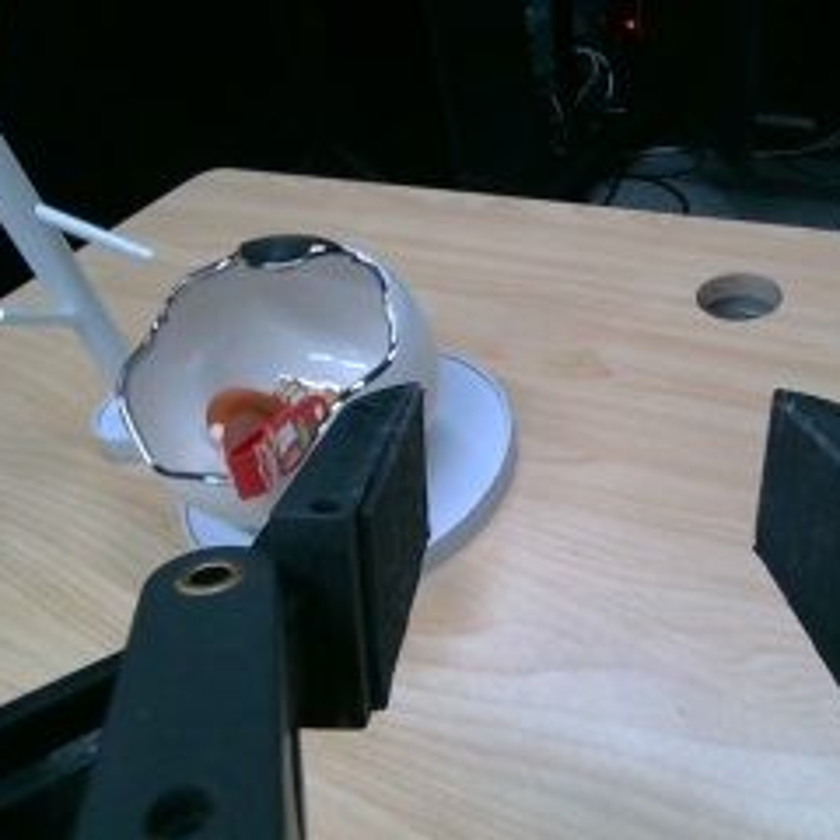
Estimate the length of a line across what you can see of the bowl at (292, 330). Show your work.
Real span ≈ 13.0 cm
Opposite edges: (145, 461), (393, 273)
Apparent span = √((393 - 145)² + (461 - 273)²) = 311 px
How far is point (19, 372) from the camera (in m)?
0.512
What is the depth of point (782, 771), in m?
0.252
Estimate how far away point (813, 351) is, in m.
0.405
